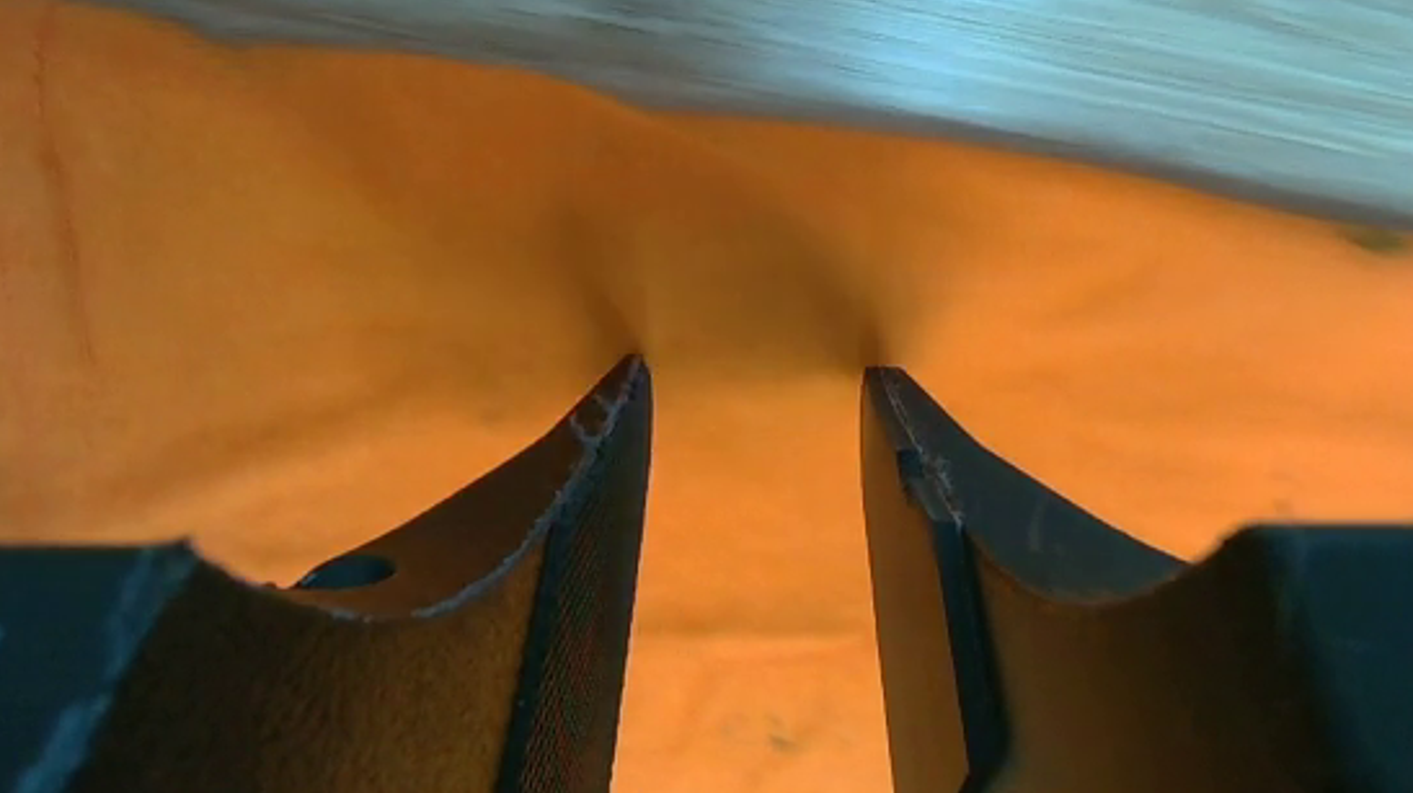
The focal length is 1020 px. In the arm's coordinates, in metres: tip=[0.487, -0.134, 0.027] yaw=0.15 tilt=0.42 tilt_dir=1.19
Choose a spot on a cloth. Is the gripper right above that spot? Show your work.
Cloth: pixel (280, 288)
Going straight down, the gripper lands at: (752, 353)
Offset right in the image ~ -0.064 m
Offset up in the image ~ 0.021 m
Image right, in the arm's axes = (cos(yaw), sin(yaw)) = (cos(0.15), sin(0.15)) = (0.989, 0.149)
Image up, in the arm's axes = (-sin(yaw), cos(yaw)) = (-0.149, 0.989)
Move = offset right * image right + offset up * image up = -0.064 * (0.989, 0.149) + 0.021 * (-0.149, 0.989) = (-0.066, 0.011) m
New position = tip + move = (0.487, -0.134) + (-0.066, 0.011) = (0.421, -0.123) m
Length of the move = sqrt((-0.066)**2 + 0.011**2) = 0.067 m
Lined up (within 0.02 m)? 0.067 >= 0.02, so no
